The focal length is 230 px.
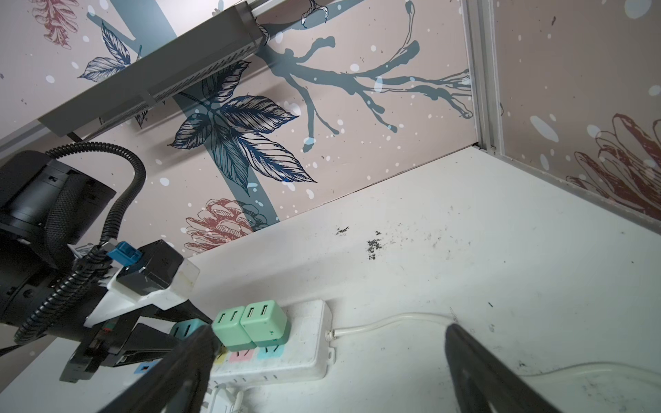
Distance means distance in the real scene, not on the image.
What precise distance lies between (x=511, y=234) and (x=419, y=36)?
414 mm

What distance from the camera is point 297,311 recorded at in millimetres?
300

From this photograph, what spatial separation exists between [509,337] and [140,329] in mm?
347

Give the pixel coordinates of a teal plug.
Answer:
(186, 327)

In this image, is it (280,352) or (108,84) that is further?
(108,84)

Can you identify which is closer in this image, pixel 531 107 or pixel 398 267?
pixel 398 267

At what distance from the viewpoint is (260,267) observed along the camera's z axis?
480mm

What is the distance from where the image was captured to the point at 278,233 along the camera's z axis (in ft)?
1.86

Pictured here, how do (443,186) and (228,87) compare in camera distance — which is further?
(228,87)

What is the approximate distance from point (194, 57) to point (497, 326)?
1.706 feet

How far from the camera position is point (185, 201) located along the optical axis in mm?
649

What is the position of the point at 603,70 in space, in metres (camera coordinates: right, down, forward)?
(0.336, -0.152, 0.283)

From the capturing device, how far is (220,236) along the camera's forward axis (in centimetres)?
69.4

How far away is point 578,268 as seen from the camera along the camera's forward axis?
0.24 meters

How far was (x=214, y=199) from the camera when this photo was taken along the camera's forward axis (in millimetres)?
649

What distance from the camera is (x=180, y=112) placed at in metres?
0.56

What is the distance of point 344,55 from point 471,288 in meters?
0.48

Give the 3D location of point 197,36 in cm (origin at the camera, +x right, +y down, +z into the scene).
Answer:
(-20.0, -23.5, 35.0)
